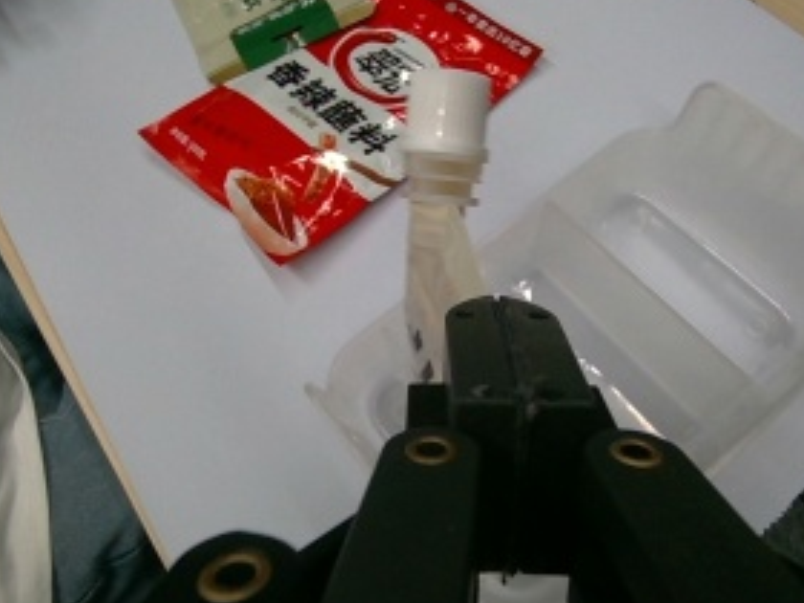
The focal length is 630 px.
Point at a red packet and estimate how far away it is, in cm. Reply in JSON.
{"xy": [282, 142], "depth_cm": 39.1}
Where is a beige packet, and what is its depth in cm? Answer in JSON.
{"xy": [262, 7], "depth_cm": 46.4}
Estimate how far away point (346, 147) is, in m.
0.39
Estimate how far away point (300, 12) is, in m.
0.45
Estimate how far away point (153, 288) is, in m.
0.38
